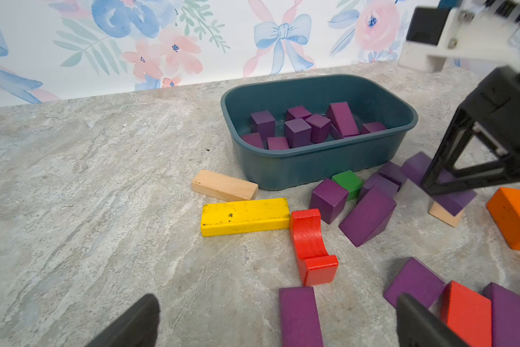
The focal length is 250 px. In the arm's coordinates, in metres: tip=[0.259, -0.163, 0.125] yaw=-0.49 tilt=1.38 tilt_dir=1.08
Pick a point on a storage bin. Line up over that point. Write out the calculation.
Storage bin: at (315, 168)
Where the gripper would land: below the picture
Gap right in the picture ≈ 0.045 m
Gap up in the picture ≈ 0.176 m
Picture right, in the arm's axes = (cos(yaw), sin(yaw)) = (cos(-0.49), sin(-0.49)) = (0.882, -0.471)
Picture up, in the arm's axes = (-sin(yaw), cos(yaw)) = (0.471, 0.882)
Move = gap right * picture right + gap up * picture up = 0.045 * (0.882, -0.471) + 0.176 * (0.471, 0.882) = (0.123, 0.134) m
New position = tip + move = (0.259, -0.163) + (0.123, 0.134) = (0.382, -0.029) m
Distance to move = sqrt(0.123^2 + 0.134^2) = 0.182 m
Lined up already (within 0.02 m)? 0.182 >= 0.02, so no
